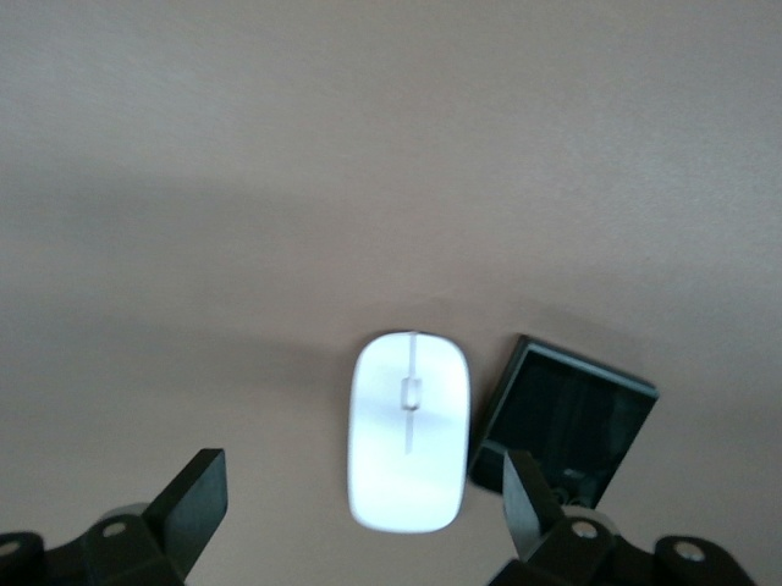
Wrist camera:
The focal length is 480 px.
Can you tell how far the white mouse is from the camera, in cm?
Answer: Looks like 22.3 centimetres.
What's the depth to the black phone, in cm?
Answer: Roughly 23.7 centimetres from the viewpoint.
Do you know how wide the white mouse is, in cm?
Answer: Probably around 5.6 centimetres.
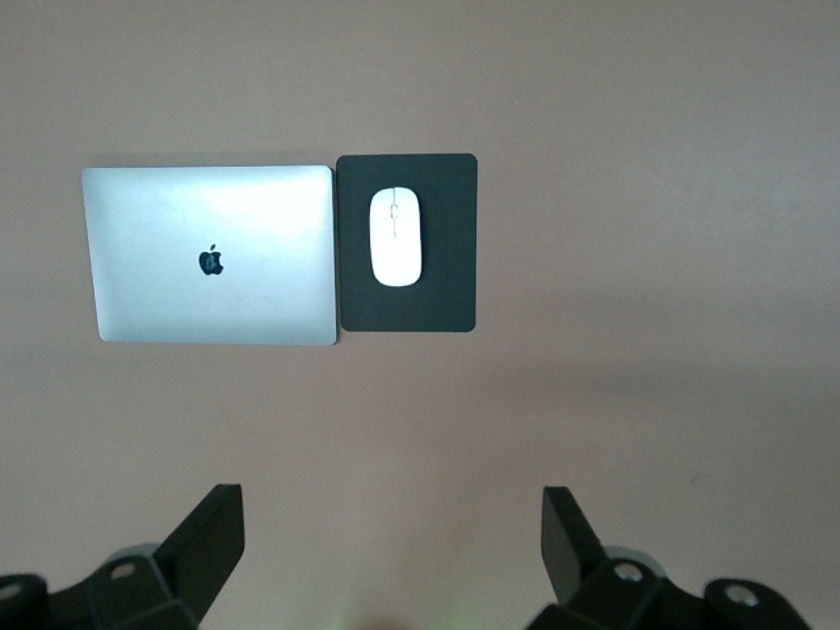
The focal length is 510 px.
Can you tell how far the white mouse is from the camera, in cm?
Answer: Looks like 58.7 centimetres.
What's the depth to the silver laptop, in cm?
Answer: Roughly 60.7 centimetres from the viewpoint.
Do you know how wide the silver laptop is, in cm?
Answer: Probably around 21.0 centimetres.
